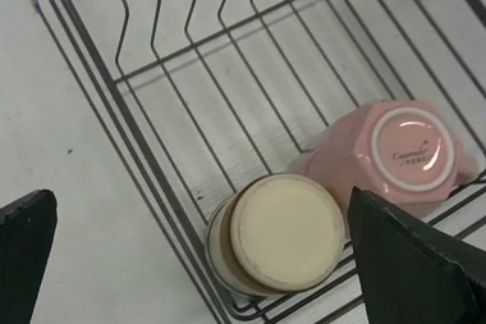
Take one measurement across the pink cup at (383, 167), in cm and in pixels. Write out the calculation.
True size ≈ 7.4 cm
Edges: (339, 202), (443, 120)
Apparent size = sqrt((443 - 339)^2 + (202 - 120)^2) = 132 px
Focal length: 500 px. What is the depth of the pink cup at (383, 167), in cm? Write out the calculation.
Distance = focal length * true size / apparent size = 500 * 7.4 / 132 = 28.0 cm
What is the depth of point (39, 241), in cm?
13.5
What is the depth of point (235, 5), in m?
0.43
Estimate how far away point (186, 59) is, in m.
0.41
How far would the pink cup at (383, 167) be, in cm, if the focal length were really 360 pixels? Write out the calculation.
Distance = focal length * true size / apparent size = 360 * 7.4 / 132 = 20.2 cm
